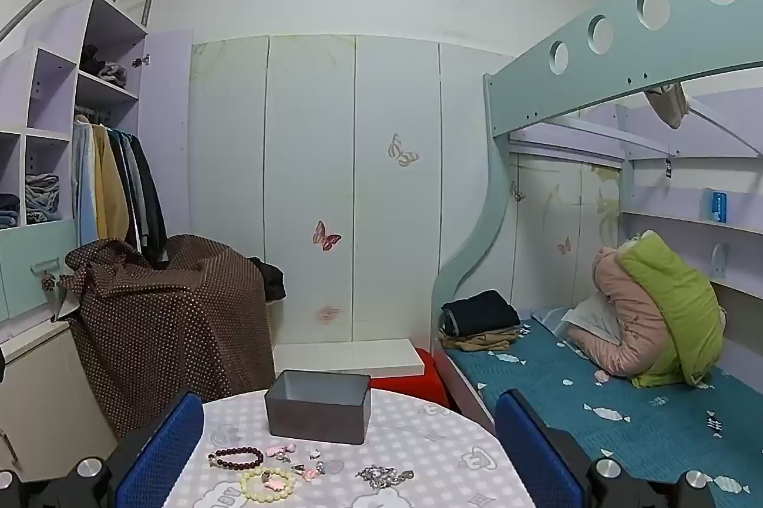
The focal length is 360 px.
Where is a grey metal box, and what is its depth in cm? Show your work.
Pixel: (308, 405)
Opposite edges: (265, 403), (370, 410)
Size in pixels = sqrt((370 - 265)^2 + (410 - 403)^2) = 105 px
Physical size: about 14.7 cm
Depth = focal length * physical size / size in pixels = 360 * 14.7 / 105 = 50.4 cm
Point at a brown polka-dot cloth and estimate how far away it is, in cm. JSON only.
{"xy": [154, 333], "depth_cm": 85.7}
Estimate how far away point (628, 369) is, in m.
1.002
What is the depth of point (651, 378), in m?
0.956
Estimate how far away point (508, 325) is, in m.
1.424
